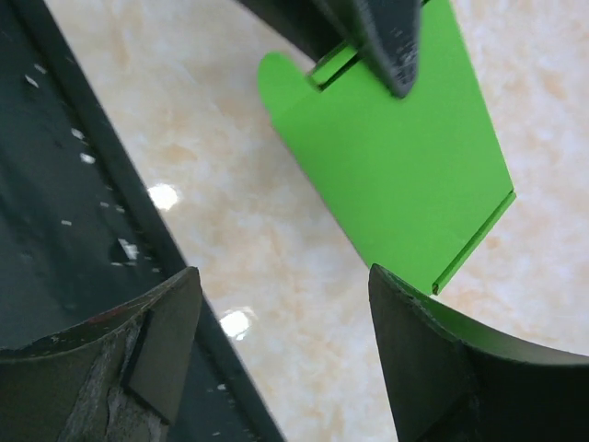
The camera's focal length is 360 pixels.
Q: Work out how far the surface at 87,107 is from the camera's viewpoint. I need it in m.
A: Close to 0.240 meters.
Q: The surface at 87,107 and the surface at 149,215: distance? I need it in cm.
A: Close to 8.2 centimeters.
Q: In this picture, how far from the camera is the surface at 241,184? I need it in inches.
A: Approximately 10.9 inches.
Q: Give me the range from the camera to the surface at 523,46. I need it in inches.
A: Roughly 15.6 inches from the viewpoint.
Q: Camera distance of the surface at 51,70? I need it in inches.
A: It's about 9.1 inches away.
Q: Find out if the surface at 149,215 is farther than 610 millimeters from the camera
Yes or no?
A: no
